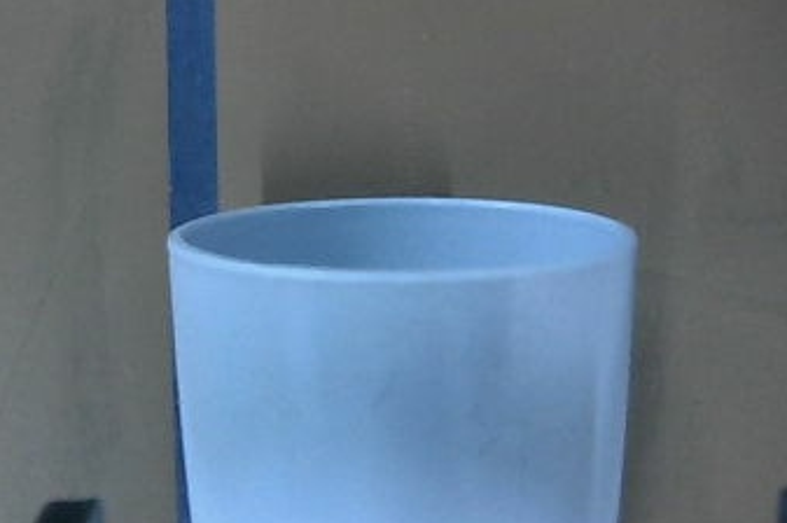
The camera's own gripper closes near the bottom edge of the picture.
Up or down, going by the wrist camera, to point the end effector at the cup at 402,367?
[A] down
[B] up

B

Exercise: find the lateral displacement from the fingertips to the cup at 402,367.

Left 0.5 cm.

